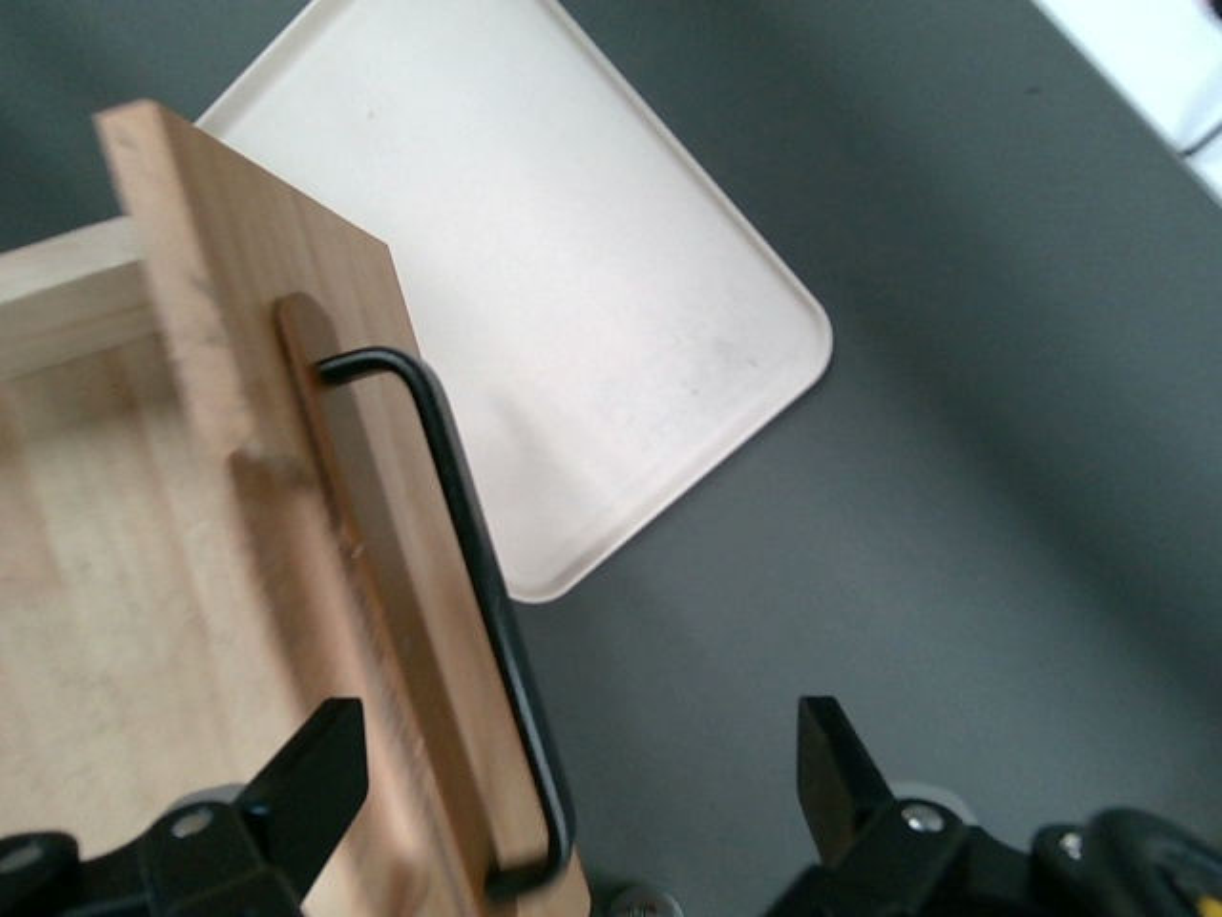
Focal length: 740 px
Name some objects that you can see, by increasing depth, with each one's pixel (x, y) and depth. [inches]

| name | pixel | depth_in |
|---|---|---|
| wooden drawer | [184, 581] | 10.3 |
| white plastic tray | [600, 325] | 18.4 |

